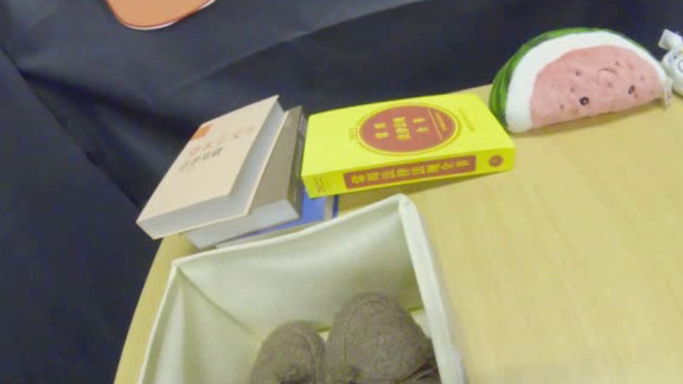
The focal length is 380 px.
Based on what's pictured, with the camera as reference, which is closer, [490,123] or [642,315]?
[642,315]

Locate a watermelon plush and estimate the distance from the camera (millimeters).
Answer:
(578,81), 424 millimeters

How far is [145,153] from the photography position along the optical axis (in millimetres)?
855

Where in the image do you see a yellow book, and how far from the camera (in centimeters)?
(406, 146), 46.7 centimeters

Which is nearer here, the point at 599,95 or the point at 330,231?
the point at 330,231

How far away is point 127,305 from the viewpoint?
0.792 metres

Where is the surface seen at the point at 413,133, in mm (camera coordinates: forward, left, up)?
(492, -92, 90)

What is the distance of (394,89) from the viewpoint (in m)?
0.767

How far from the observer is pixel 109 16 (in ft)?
2.108

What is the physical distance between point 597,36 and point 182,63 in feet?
2.505

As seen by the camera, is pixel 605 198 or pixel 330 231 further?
pixel 605 198

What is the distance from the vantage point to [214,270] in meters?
0.262

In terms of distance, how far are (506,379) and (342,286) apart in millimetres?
159

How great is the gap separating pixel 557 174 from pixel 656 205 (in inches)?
5.20

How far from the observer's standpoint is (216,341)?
0.870 feet

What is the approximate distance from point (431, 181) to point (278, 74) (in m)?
0.457

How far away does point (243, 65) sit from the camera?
739mm

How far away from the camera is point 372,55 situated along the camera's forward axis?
2.371 feet

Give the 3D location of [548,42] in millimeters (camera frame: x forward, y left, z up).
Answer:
(445, -283, 258)

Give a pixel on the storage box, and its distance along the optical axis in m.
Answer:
(186, 336), 0.238 m
